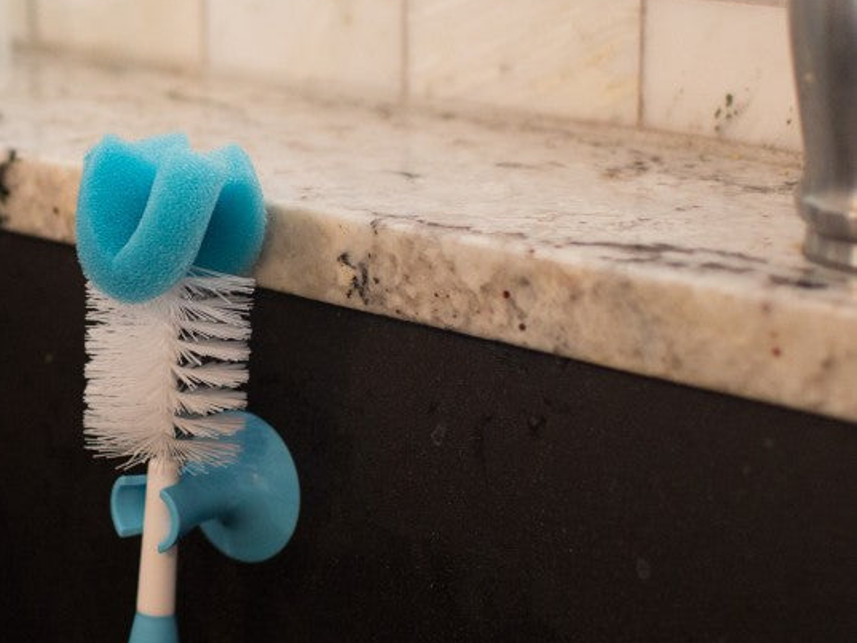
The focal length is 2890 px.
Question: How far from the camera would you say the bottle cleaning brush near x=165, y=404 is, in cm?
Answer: 101.7 centimeters

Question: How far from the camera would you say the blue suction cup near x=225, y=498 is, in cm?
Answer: 104.7 centimeters

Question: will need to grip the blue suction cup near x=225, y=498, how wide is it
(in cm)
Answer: 5.4 centimeters

